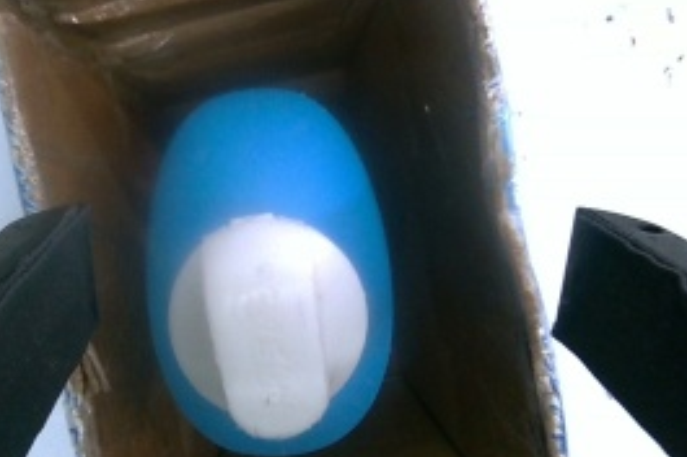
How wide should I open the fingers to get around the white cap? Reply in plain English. 3.2cm or so.
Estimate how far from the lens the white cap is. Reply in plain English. It's roughly 8.8cm from the lens.
